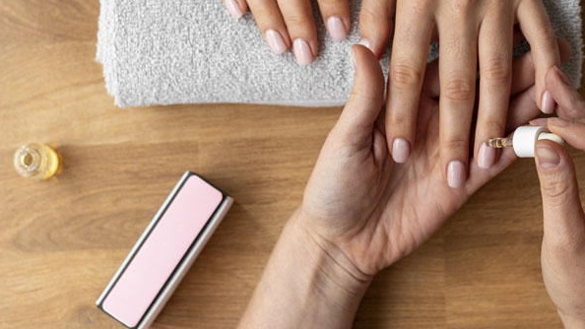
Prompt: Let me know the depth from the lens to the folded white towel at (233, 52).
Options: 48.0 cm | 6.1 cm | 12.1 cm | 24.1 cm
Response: 48.0 cm

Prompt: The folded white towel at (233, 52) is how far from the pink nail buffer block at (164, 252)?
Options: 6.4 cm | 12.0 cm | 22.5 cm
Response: 12.0 cm

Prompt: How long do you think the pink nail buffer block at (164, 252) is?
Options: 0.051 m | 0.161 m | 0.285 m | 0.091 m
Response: 0.091 m

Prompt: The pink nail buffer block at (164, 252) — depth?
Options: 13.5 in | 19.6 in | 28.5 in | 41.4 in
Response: 19.6 in

